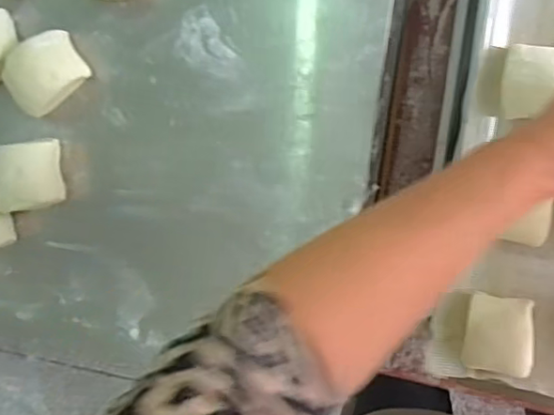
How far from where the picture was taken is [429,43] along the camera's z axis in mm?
574

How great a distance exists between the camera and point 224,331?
31.4cm

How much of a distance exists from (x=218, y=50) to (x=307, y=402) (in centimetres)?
34.3

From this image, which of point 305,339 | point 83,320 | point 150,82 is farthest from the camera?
point 83,320

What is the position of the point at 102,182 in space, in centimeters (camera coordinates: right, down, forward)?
(-16.1, -2.9, 62.1)

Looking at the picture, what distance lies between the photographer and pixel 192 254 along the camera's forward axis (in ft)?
1.887

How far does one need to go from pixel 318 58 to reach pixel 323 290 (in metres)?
0.260

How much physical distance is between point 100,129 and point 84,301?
171 mm

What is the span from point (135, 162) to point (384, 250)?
340 millimetres

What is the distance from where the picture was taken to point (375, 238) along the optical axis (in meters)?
0.320

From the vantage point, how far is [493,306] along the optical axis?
0.468 m

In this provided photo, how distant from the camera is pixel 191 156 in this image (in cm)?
56.8

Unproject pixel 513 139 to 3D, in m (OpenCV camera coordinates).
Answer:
(0.136, -0.039, 0.310)

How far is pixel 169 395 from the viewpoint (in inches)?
11.81

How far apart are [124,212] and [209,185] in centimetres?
9.5

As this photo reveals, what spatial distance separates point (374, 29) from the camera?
479 mm

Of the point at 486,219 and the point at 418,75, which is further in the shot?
the point at 418,75

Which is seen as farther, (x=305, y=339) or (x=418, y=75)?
(x=418, y=75)

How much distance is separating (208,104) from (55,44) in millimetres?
147

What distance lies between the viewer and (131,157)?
23.46 inches

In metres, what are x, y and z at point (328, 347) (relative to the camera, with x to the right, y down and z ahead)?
(0.029, 0.071, 0.310)

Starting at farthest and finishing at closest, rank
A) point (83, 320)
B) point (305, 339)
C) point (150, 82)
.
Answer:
point (83, 320)
point (150, 82)
point (305, 339)

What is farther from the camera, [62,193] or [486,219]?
[62,193]
